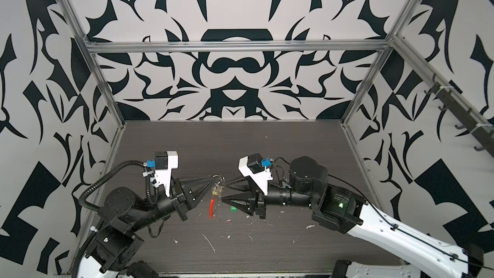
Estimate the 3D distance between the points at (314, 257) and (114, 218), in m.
0.689
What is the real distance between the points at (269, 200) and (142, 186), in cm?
26.9
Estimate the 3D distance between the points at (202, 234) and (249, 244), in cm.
17.4
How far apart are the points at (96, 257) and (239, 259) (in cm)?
49.7
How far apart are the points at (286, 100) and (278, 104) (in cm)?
4.7
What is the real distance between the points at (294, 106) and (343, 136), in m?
0.291
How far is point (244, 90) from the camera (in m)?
1.146
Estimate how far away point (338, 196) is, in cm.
47.8
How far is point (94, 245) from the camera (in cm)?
46.8
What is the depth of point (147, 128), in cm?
126.4
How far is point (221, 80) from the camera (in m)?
1.101
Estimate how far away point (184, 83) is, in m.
1.101
